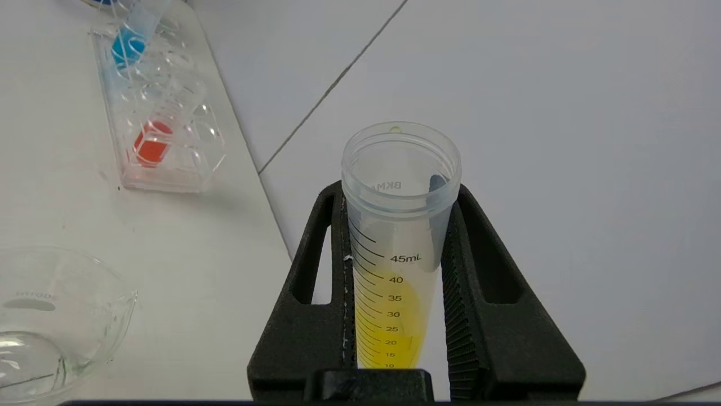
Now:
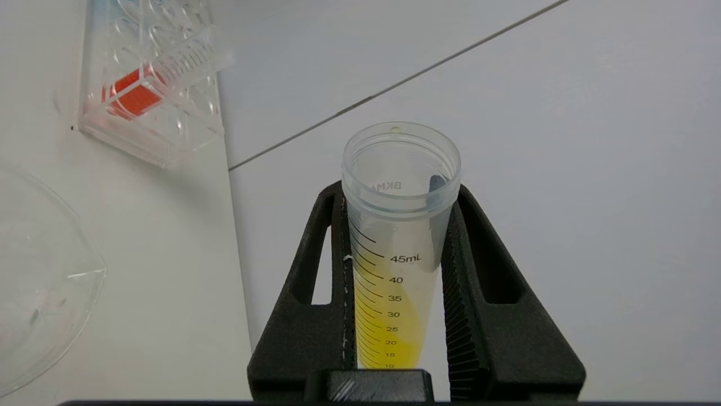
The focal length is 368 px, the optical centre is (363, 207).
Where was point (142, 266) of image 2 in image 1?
[201, 274]
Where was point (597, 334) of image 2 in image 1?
[595, 234]
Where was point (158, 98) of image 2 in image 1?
[164, 144]
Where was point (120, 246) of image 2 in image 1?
[179, 265]
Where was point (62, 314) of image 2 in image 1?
[151, 323]
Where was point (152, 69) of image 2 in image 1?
[151, 123]
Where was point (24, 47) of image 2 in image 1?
[68, 140]
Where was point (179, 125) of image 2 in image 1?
[196, 155]
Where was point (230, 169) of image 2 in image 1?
[259, 172]
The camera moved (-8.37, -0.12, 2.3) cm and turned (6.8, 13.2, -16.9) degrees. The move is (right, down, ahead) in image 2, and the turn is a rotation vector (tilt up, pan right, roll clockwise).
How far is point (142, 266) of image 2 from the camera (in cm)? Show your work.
Match in image 1: (201, 274)
Lens distortion: small
Without the rotation = (201, 274) rotated by (-6.8, -13.2, 16.9) degrees = (59, 260)
Parallax in x = 59 - 142 = -83 px
Pixels from centre = 59 - 363 = -304 px
Depth = (focal length * move right - pixels from centre * move ahead) / parallax = (368 * (-8.37) - (-304) * 2.3) / (-83) = (-3080.16 - (-699.2)) / (-83) = -2380.96 / (-83) = 28.7 cm
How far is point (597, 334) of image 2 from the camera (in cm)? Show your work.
Match in image 1: (595, 234)
Lens distortion: small
Without the rotation = (595, 234) rotated by (-6.8, -13.2, 16.9) degrees = (473, 323)
Parallax in x = 473 - 597 = -124 px
Pixels from centre = 473 - 363 = 110 px
Depth = (focal length * move right - pixels from centre * move ahead) / parallax = (368 * (-8.37) - 110 * 2.3) / (-124) = (-3080.16 - 253) / (-124) = -3333.16 / (-124) = 26.9 cm
